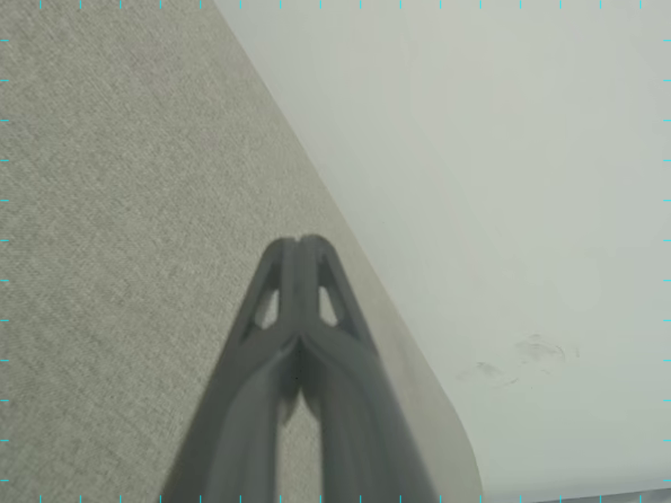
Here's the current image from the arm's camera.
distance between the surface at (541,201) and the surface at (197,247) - 0.575 meters
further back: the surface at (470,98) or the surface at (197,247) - the surface at (470,98)
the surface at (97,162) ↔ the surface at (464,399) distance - 0.926 meters
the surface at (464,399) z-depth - 1.033 meters
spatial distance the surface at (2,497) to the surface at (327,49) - 0.549 meters
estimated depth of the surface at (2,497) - 0.163 meters
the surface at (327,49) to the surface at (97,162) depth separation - 0.387 meters
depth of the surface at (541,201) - 0.731 meters
